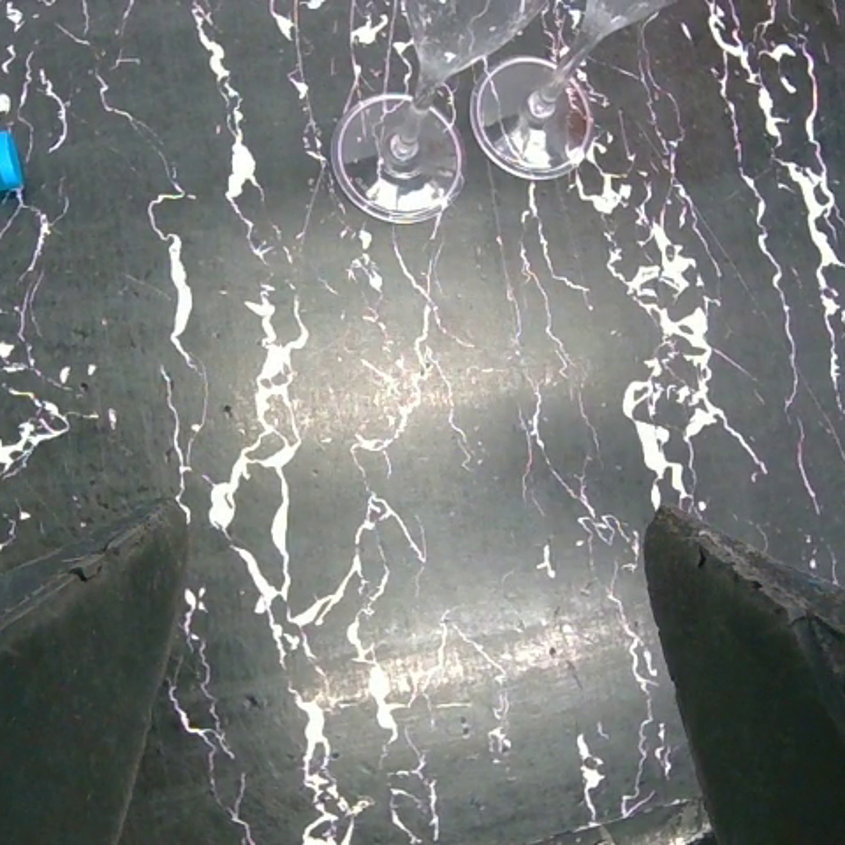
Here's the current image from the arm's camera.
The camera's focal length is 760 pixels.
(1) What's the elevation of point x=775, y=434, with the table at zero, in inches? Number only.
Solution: 0.0
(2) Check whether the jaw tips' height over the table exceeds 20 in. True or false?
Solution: false
